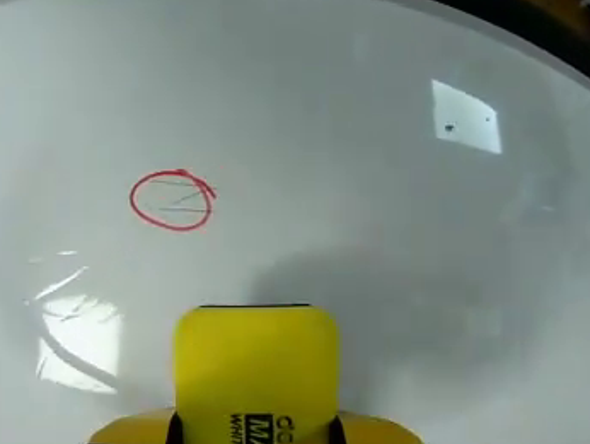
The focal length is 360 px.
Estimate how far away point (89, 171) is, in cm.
16.6
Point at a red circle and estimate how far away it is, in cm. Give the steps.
Location: (171, 202)
Edge pixels: (165, 227), (179, 169)
Size in the image = sqrt((179 - 165)**2 + (227 - 169)**2) = 60 px
Real size ~ 2.9 cm
Depth = focal length * real size / size in the image = 360 * 2.9 / 60 = 17.4 cm
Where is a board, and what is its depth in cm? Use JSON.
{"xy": [435, 234], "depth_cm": 16.7}
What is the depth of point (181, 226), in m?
0.17
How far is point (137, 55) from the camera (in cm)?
16.8
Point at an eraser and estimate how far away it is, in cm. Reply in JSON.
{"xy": [254, 441], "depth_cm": 9.4}
